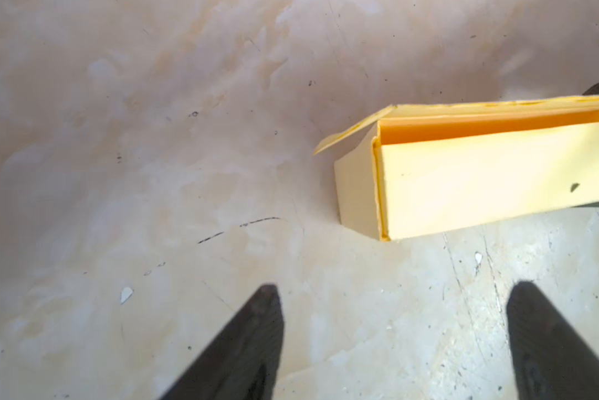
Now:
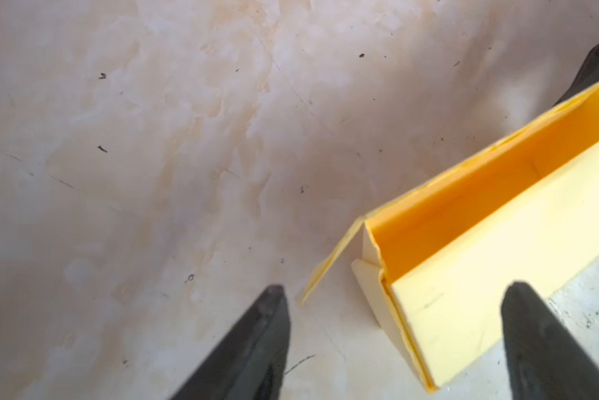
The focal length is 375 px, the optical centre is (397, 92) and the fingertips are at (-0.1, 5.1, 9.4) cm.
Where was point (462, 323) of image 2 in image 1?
[423, 210]
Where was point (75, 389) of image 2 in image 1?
[71, 162]
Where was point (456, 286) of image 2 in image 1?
[429, 176]
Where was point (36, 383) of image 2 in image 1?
[41, 143]
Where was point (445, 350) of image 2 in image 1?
[403, 219]
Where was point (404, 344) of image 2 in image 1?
[373, 198]
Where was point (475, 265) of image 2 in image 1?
[447, 163]
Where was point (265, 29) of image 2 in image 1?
out of view
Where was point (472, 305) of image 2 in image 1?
[436, 199]
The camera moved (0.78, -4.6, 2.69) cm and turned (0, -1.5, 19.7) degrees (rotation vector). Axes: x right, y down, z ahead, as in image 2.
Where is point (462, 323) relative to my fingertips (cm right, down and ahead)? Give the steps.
Match in image 1: (423, 210)
Lens distortion: small
With the camera's turn undone = (423, 210) rotated by (0, 1.5, -19.7) degrees = (471, 193)
Parallax in y = 193 - 323 = -130 px
Pixels from centre = 193 - 92 = 101 px
Depth = (focal length × move down - pixels from centre × move ahead) / parallax = (375 × (-4.6) - 101 × 2.69) / (-130) = (-1725 - 271.69) / (-130) = -1996.69 / (-130) = 15.4 cm
Right of the camera ≈ 2.7 cm
Down from the camera ≈ 8.9 cm
From the fingertips = (right, down, depth) - fingertips = (2.7, 8.9, 15.4) - (-0.1, 5.1, 9.4) = (2.8, 3.8, 6.0) cm
Between the fingers? no
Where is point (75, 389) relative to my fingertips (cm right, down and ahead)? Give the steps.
Match in image 1: (71, 162)
Lens distortion: small, but non-square pixels can throw off triangulation
Depth ≈ 19.4 cm
Right of the camera ≈ -16.7 cm
Down from the camera ≈ 14.4 cm
From the fingertips = (right, down, depth) - fingertips = (-16.7, 14.4, 19.4) - (-0.1, 5.1, 9.4) = (-16.6, 9.3, 10.0) cm
Between the fingers? no
